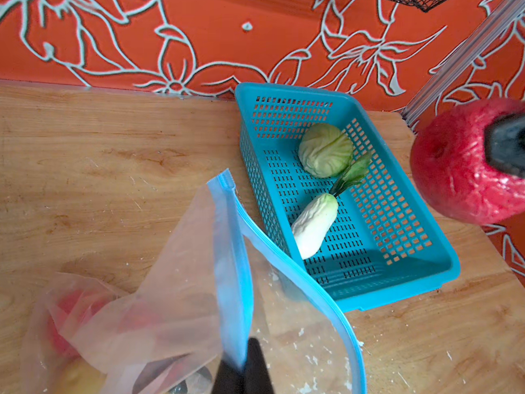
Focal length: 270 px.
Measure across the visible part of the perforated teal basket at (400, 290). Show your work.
Actual size ≈ 36.0 cm
Opposite edges: (260, 84), (398, 300)
Size in the image = sqrt((398 - 260)^2 + (300 - 84)^2) = 256 px
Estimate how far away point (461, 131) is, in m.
0.128
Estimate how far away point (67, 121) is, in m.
0.439
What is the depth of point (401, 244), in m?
0.446
